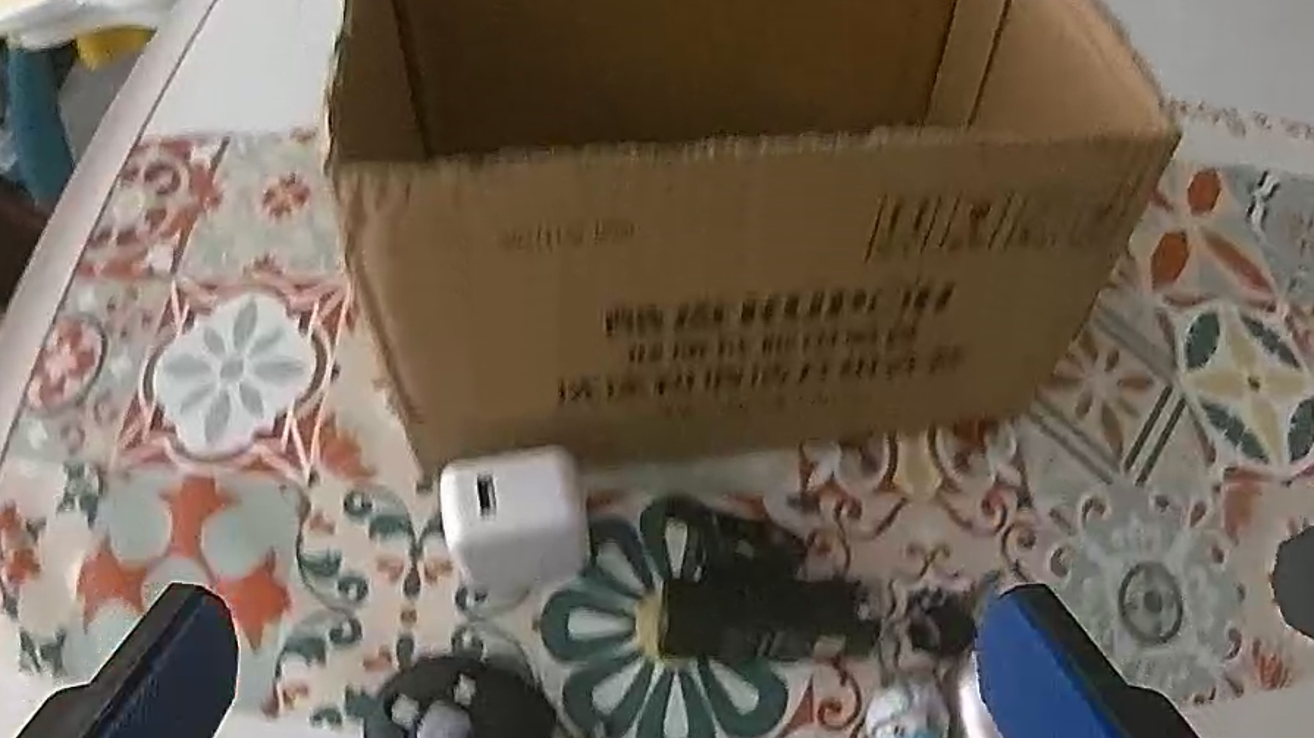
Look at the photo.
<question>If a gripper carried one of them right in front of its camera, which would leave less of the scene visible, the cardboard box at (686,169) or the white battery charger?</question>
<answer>the cardboard box</answer>
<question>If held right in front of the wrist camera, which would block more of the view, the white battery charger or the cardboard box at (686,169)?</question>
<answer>the cardboard box</answer>
